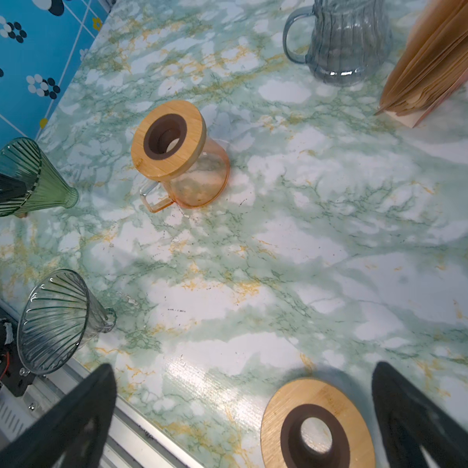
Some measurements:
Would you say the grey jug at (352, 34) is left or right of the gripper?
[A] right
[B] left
A

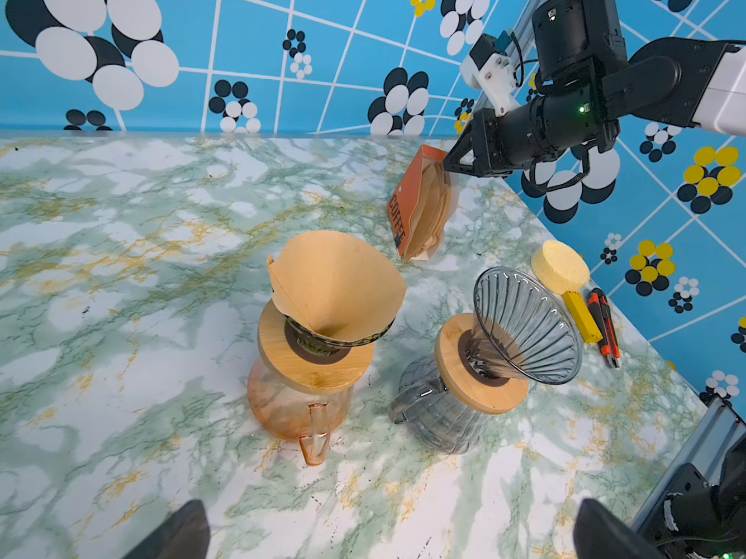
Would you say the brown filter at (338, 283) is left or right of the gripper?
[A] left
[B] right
A

